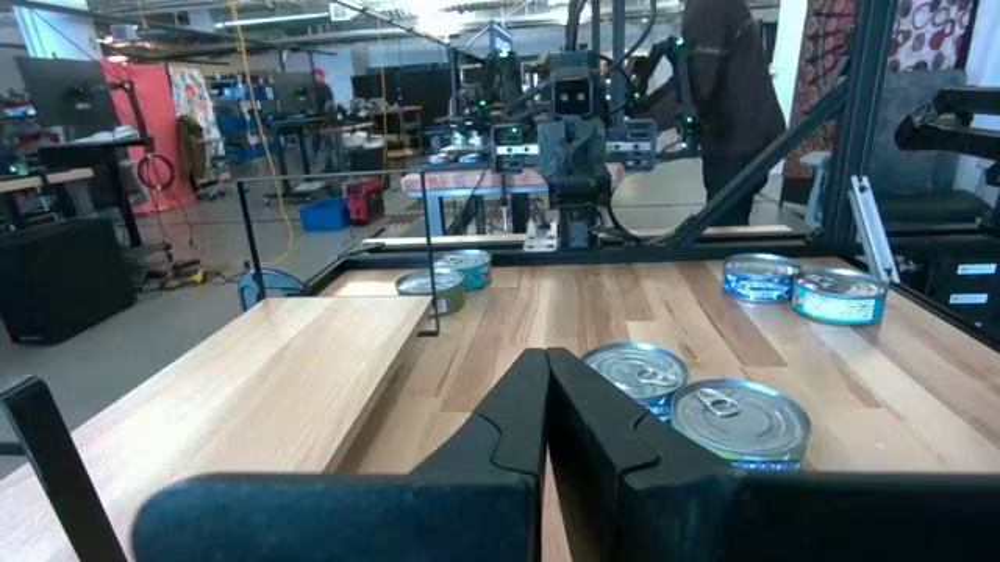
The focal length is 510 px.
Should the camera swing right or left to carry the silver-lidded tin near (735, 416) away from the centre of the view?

left

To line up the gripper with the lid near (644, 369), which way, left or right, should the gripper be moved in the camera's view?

right

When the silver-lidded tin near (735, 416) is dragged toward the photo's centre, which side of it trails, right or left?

right

